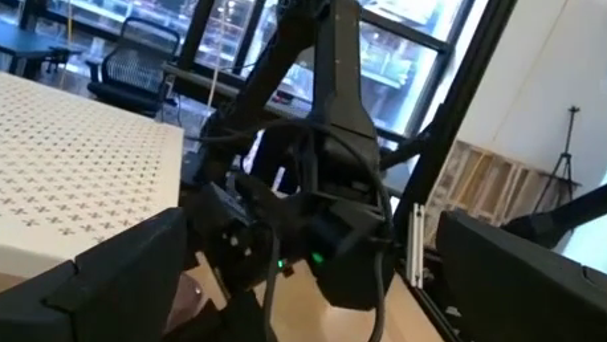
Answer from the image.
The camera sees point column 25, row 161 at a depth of 25.9 cm.
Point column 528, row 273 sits 7.8 cm from the camera.
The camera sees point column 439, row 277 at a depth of 87.8 cm.
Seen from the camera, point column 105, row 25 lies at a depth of 314.3 cm.
